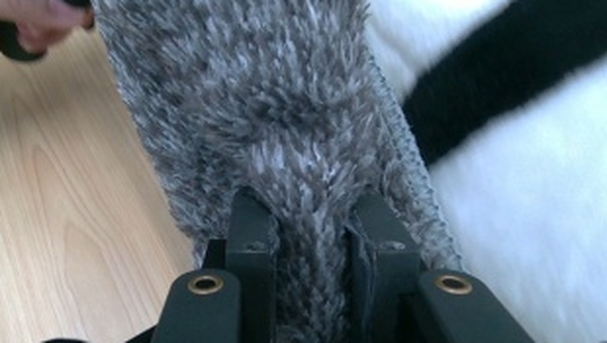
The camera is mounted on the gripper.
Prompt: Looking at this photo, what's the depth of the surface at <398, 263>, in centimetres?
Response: 7.4 centimetres

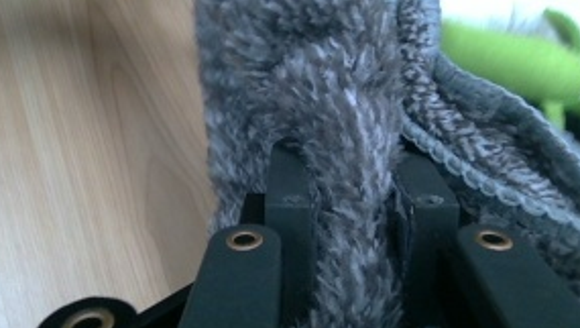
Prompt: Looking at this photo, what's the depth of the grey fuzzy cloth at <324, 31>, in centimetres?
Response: 9.1 centimetres

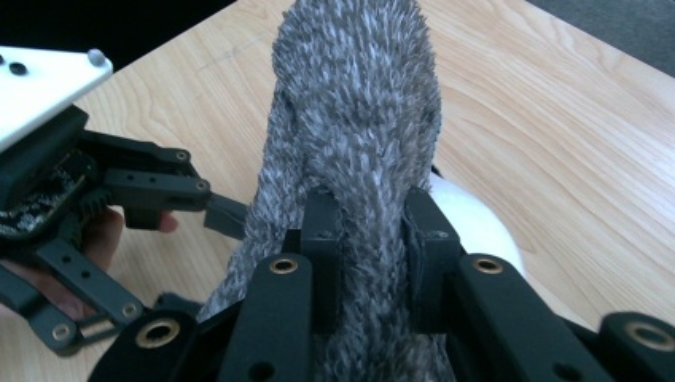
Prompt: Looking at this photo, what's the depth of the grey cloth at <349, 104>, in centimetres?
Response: 9.6 centimetres

